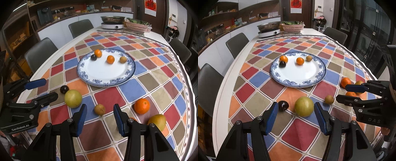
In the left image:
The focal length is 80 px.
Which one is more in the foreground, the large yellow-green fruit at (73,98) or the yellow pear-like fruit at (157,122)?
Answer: The yellow pear-like fruit.
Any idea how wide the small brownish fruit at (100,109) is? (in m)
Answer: ~0.027m.
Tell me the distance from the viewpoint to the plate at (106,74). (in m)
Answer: ~0.255m.
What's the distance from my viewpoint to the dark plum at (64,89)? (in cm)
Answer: ~21.4cm.
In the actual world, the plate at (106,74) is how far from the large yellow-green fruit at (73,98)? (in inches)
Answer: ~5.4in.
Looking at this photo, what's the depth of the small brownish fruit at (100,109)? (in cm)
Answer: ~16.7cm.
